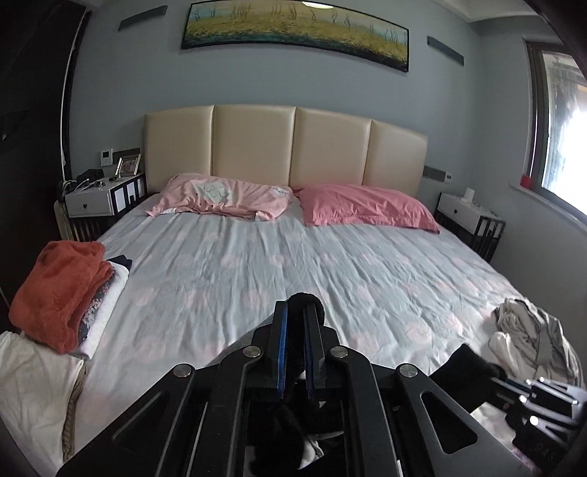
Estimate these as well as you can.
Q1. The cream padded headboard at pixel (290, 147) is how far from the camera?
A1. 1.198 meters

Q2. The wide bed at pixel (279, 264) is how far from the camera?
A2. 0.666 meters

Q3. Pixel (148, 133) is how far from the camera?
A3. 1.014 meters

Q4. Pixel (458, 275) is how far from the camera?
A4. 0.679 meters

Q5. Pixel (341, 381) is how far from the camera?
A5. 0.068 meters

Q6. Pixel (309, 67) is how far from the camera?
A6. 1.021 meters

